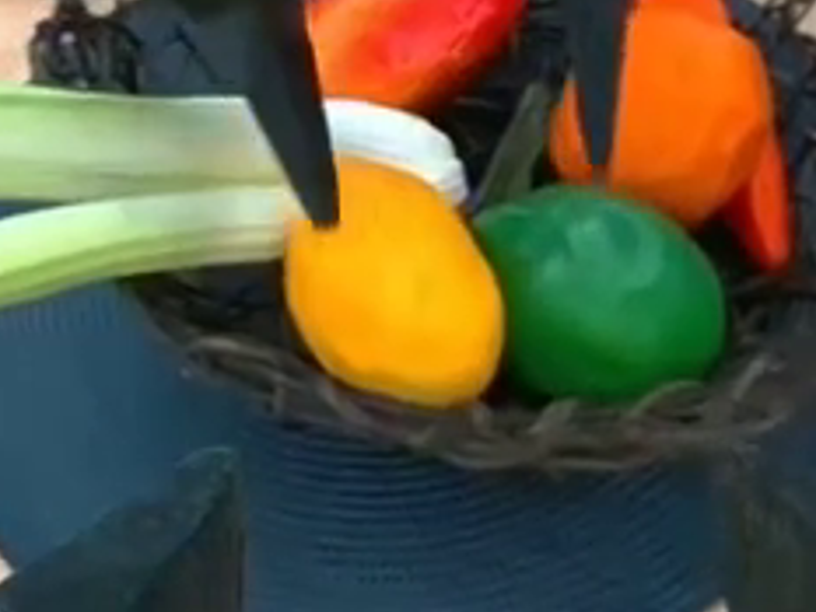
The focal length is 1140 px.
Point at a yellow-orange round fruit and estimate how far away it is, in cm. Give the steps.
Location: (386, 274)
Edges: (283, 256), (501, 310)
Apparent size = √((501 - 283)² + (310 - 256)²) = 225 px
True size ≈ 6.5 cm
Depth = focal length · true size / apparent size = 1140 · 6.5 / 225 = 32.9 cm
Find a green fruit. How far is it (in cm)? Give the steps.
Location: (614, 292)
Edges: (508, 310), (711, 268)
Apparent size = √((711 - 508)² + (310 - 268)²) = 207 px
True size ≈ 6.3 cm
Depth = focal length · true size / apparent size = 1140 · 6.3 / 207 = 34.7 cm
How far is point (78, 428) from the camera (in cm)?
41.1
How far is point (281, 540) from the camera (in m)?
0.377
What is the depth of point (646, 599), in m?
0.350
